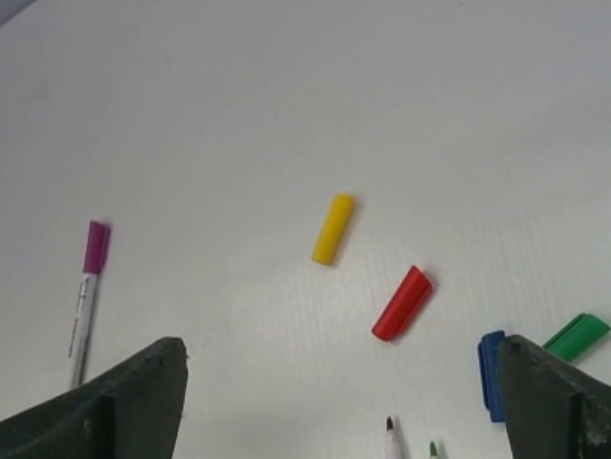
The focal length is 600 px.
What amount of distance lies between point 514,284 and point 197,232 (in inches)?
8.60

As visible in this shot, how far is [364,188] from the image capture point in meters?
0.35

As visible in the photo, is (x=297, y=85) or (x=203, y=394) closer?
(x=203, y=394)

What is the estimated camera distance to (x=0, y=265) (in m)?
0.53

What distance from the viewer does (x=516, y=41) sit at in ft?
1.06

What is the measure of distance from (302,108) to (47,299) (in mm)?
258

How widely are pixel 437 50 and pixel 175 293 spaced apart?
0.743 feet

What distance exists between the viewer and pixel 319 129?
14.98 inches

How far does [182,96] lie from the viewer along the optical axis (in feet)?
1.53

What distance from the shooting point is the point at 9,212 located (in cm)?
54.8

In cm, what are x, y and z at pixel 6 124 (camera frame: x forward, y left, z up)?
(59.9, 28.5, 9.9)

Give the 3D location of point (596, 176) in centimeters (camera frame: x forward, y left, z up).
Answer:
(27.6, -13.8, 2.5)

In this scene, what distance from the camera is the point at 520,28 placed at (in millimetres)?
325

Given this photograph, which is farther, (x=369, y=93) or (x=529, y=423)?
(x=369, y=93)

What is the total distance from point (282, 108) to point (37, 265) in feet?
0.83

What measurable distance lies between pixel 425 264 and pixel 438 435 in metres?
0.09

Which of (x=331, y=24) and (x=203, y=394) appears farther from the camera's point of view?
(x=331, y=24)

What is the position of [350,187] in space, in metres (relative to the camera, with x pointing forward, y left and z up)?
(0.353, -0.027, 0.024)

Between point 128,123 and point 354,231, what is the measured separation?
24.0 cm

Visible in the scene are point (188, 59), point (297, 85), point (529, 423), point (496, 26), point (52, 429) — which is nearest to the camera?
point (52, 429)

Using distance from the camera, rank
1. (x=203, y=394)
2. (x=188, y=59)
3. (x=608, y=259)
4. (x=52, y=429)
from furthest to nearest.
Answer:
1. (x=188, y=59)
2. (x=203, y=394)
3. (x=608, y=259)
4. (x=52, y=429)

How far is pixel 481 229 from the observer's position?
300 millimetres

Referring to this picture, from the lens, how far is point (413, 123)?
0.34 meters
